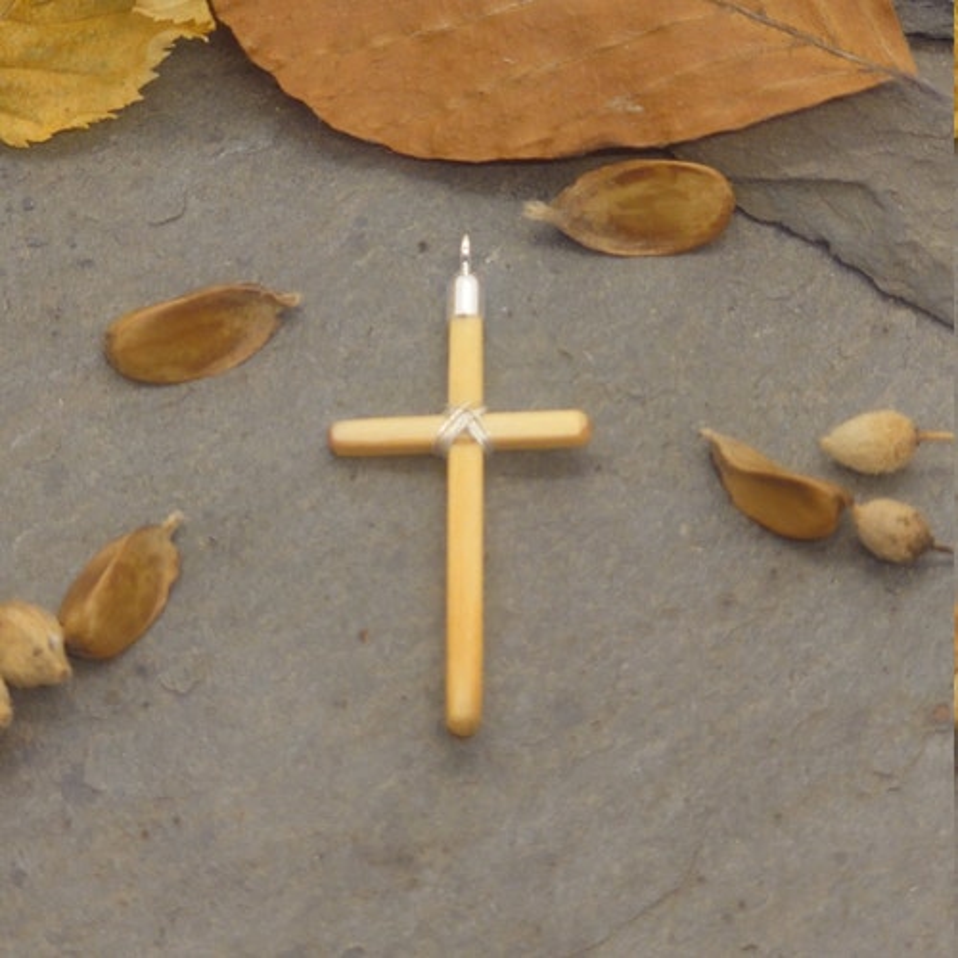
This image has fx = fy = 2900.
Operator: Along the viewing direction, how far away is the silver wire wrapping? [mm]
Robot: Approx. 290 millimeters
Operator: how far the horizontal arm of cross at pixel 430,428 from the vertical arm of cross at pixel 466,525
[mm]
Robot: Approx. 11 millimeters
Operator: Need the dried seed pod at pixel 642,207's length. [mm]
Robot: Approx. 22 millimeters
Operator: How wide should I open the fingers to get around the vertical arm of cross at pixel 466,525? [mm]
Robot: Approx. 3 millimeters
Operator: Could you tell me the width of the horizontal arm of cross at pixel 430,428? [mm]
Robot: Approx. 3 millimeters
